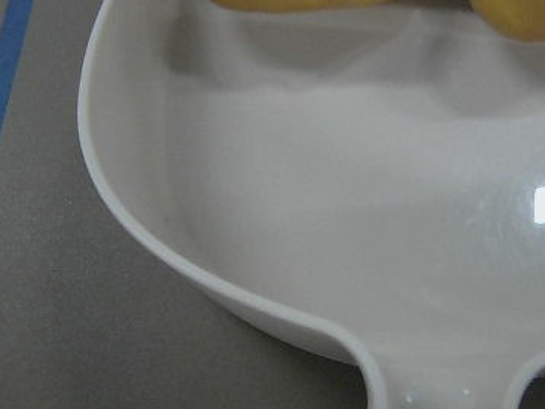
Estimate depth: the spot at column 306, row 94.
roughly 25.9cm
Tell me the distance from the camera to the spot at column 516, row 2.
roughly 22.0cm
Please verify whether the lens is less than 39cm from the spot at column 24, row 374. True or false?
true
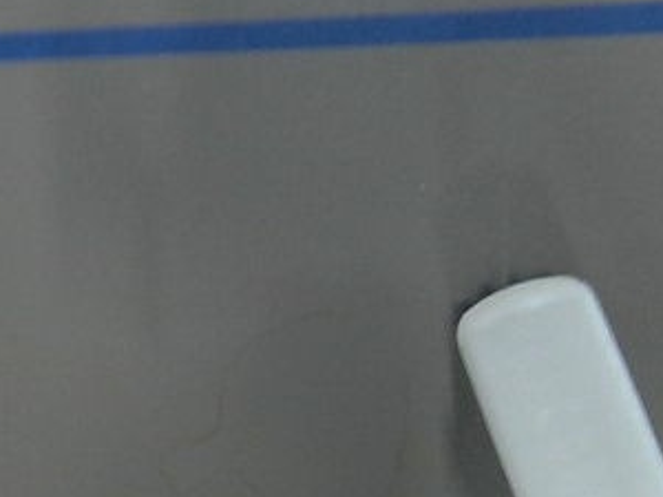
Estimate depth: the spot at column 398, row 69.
roughly 33.3cm
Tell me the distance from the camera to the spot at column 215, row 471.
roughly 33.0cm
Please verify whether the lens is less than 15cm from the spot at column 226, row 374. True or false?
false
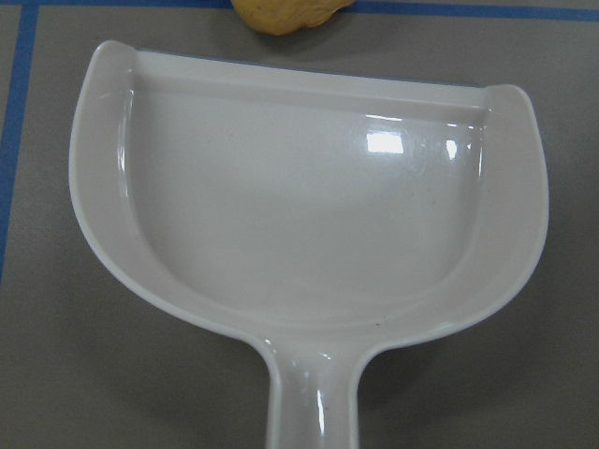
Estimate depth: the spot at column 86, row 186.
roughly 19.4cm
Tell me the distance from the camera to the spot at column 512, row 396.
roughly 22.1cm
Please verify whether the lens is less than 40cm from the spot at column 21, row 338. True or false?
true
